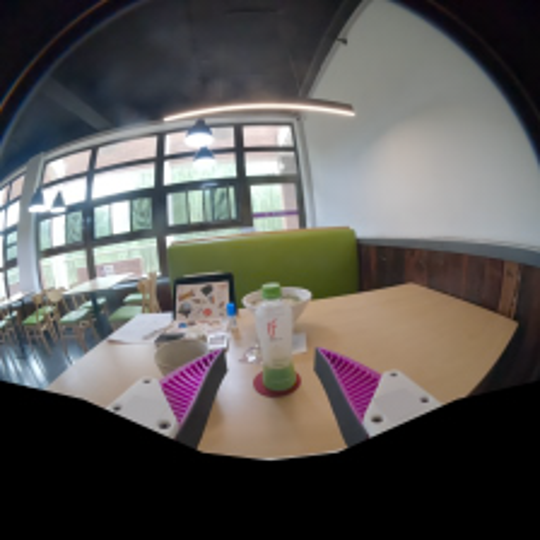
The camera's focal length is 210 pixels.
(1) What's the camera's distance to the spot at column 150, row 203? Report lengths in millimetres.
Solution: 2982
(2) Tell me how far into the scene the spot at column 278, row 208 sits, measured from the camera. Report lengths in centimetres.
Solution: 380
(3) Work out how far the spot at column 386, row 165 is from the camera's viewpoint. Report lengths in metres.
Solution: 1.43
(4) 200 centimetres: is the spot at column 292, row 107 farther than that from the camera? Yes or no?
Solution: No
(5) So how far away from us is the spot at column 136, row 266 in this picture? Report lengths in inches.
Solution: 119
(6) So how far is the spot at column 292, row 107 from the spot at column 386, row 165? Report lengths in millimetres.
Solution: 973
